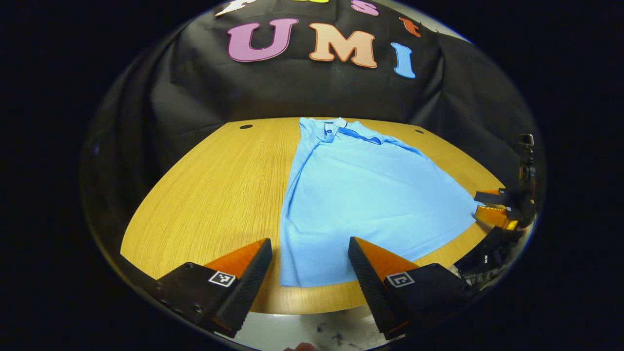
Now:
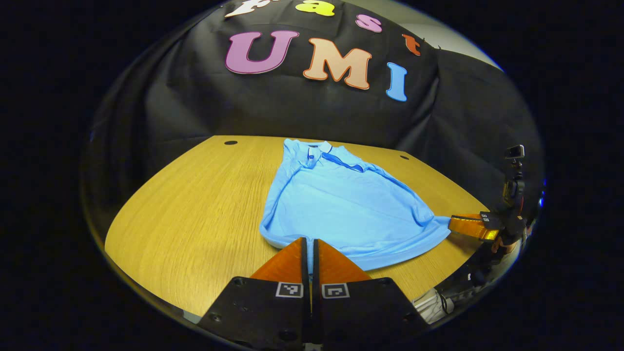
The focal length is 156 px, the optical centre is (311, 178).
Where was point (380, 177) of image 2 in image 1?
[399, 148]
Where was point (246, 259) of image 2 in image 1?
[276, 230]
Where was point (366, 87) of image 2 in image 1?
[374, 65]
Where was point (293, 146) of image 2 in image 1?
[309, 123]
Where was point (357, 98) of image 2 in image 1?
[366, 76]
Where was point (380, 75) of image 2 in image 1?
[386, 54]
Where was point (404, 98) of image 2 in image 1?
[413, 75]
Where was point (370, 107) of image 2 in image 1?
[380, 83]
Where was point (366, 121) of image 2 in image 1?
[378, 98]
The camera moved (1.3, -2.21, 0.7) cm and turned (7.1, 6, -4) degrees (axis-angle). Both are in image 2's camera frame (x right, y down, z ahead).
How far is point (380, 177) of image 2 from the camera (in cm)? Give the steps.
Match in image 1: (399, 148)
Lens distortion: too large to triangulate
Estimated depth ≈ 40.5 cm
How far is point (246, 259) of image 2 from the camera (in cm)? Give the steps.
Match in image 1: (276, 230)
Lens distortion: too large to triangulate
Estimated depth ≈ 15.4 cm
